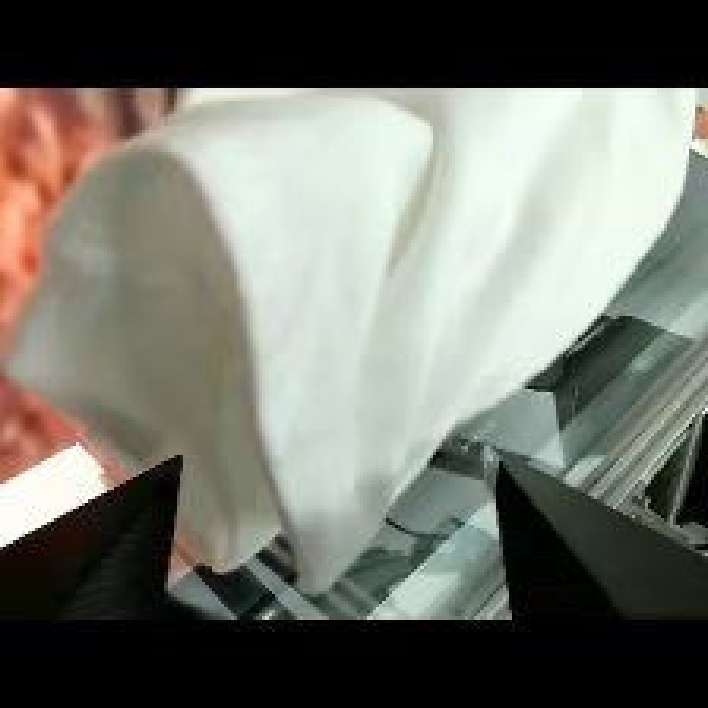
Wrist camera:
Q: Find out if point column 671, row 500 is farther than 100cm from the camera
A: no
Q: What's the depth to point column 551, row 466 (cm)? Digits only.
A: 42
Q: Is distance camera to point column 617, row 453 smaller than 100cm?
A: yes
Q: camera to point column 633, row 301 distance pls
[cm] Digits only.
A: 46
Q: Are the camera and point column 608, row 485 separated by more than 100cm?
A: no
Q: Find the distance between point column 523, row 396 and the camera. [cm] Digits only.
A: 38
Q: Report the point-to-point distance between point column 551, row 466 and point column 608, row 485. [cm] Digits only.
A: 11
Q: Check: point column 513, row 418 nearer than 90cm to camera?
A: yes
